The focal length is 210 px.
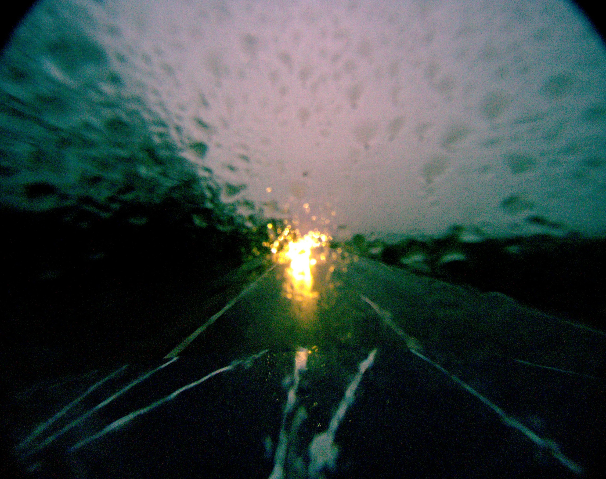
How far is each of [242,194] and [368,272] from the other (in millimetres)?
27071

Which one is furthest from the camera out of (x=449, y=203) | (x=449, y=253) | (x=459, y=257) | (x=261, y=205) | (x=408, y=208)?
(x=261, y=205)

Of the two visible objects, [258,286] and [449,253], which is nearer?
[258,286]

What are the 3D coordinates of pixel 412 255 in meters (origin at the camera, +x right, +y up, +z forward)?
(13.03, -1.66, 25.68)

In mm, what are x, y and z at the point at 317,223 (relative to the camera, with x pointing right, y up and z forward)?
(164, 236, 2689)

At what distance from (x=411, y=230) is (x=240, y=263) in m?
17.4

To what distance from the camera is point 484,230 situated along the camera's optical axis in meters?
1.97

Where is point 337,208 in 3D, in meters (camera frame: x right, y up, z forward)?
(0.41, 0.40, 2.56)

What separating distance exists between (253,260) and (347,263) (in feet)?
34.8

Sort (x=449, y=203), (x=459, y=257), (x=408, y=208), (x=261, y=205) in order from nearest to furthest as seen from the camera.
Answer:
(x=408, y=208)
(x=449, y=203)
(x=459, y=257)
(x=261, y=205)

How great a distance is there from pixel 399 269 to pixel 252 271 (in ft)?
28.4

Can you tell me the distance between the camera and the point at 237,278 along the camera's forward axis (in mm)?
11056

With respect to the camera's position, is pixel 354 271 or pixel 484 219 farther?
pixel 354 271

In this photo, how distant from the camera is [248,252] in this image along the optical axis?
30022 mm

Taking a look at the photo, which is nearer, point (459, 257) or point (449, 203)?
point (449, 203)

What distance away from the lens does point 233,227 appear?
28670 millimetres

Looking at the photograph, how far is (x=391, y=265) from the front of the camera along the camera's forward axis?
1434 cm

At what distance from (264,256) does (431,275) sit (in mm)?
19289

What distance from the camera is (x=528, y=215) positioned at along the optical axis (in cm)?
182

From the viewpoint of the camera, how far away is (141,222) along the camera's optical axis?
10926 millimetres

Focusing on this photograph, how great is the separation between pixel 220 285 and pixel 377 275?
715cm

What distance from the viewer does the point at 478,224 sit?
2.17m

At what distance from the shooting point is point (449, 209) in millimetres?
2108
